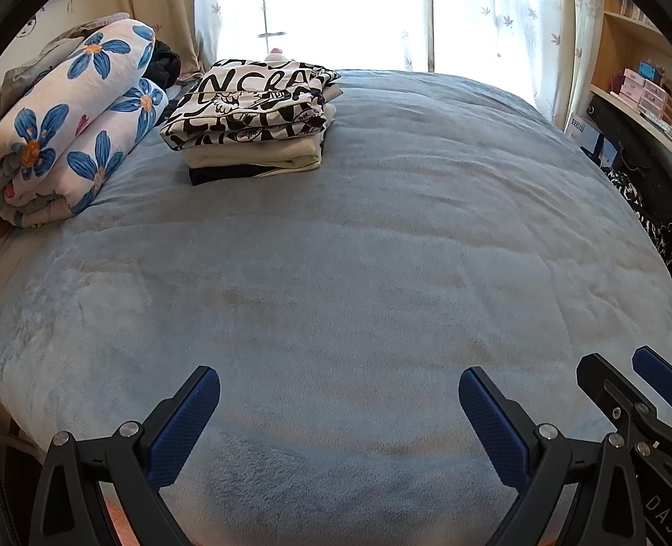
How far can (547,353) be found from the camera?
242 millimetres

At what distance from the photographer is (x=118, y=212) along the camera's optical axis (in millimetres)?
464

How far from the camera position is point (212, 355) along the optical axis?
10.13 inches

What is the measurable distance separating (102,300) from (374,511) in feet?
1.423

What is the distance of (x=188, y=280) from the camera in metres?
0.325

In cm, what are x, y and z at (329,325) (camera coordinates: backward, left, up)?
(-28.0, 0.6, -5.2)

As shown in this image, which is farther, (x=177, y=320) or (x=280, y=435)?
(x=177, y=320)

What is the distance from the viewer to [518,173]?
0.507 metres

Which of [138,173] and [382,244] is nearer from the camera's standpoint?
[382,244]

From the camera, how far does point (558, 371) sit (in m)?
0.223

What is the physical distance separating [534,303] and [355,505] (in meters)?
0.299

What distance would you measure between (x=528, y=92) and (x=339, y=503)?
163.5 centimetres

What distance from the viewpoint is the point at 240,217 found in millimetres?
404

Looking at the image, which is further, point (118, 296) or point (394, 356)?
point (118, 296)

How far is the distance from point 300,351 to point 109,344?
256 mm

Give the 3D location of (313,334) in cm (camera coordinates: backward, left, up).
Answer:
(-27.2, 2.1, -6.0)

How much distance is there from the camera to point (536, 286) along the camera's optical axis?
12.16 inches

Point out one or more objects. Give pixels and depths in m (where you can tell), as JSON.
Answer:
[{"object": "rolled floral quilt", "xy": [69, 132]}, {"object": "blue-covered bed", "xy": [361, 262], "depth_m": 0.336}]
